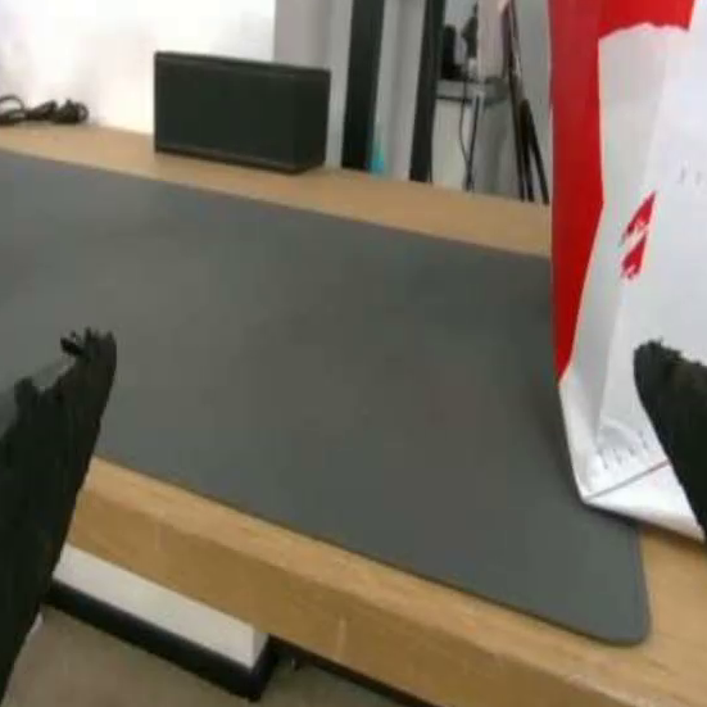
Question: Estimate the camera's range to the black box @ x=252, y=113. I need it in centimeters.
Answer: 77.5

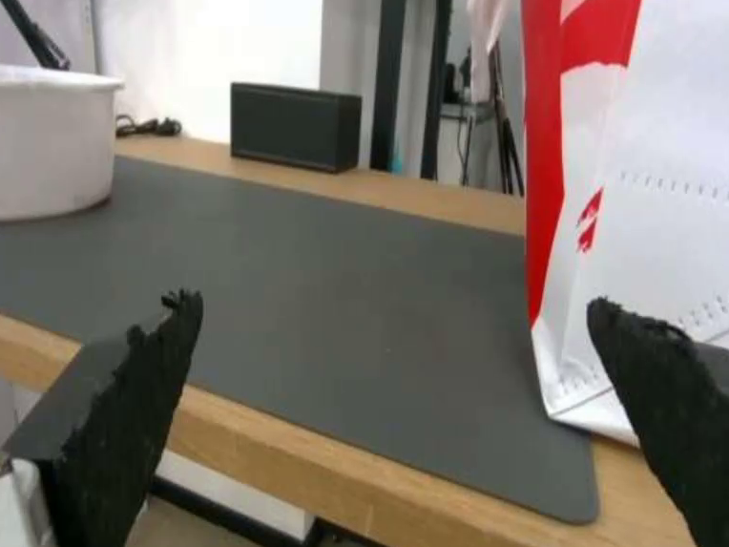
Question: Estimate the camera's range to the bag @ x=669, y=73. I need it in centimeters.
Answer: 20.1

